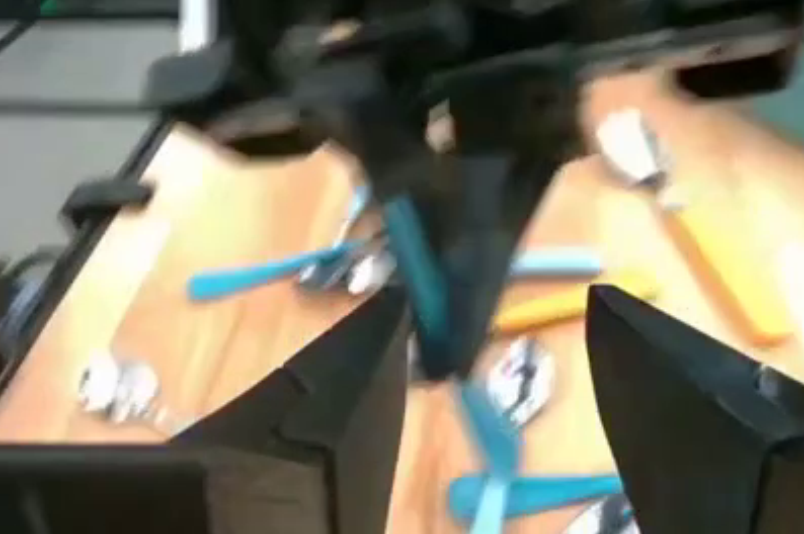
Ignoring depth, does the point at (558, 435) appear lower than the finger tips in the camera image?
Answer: Yes.
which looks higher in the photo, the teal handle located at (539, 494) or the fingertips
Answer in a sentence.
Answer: In the photo, the fingertips appear higher than the teal handle located at (539, 494).
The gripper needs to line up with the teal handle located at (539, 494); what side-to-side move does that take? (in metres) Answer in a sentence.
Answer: The horizontal offset in the image from the tool tip to the teal handle located at (539, 494) is 0.035 metres right.
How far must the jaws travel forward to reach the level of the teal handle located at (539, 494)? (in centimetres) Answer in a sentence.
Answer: Depth-wise, along the approach, the teal handle located at (539, 494) lies in front of the fingers by 12.4 centimetres.
